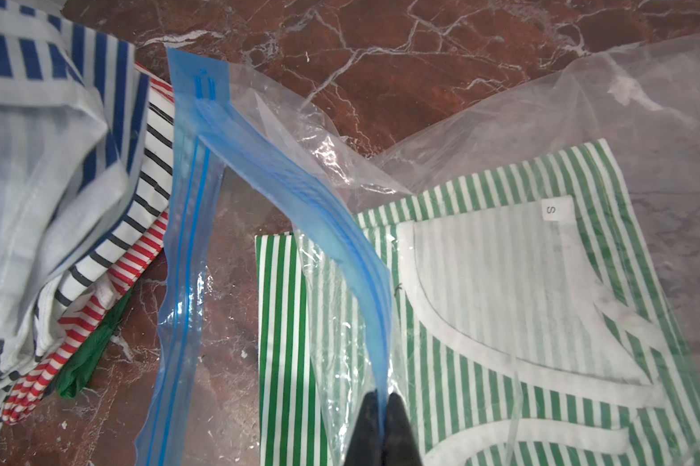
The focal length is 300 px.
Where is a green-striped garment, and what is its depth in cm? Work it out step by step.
Pixel: (458, 396)
Edges: (397, 388), (661, 292)
Apparent size = √((661 − 397)² + (388 − 292)²) = 281 px
Actual size ≈ 18.2 cm
Distance from the camera = focal length × actual size / apparent size = 300 × 18.2 / 281 = 19.4 cm
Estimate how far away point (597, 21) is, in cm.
25.3
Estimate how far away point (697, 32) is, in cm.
23.4
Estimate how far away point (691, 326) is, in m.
0.186
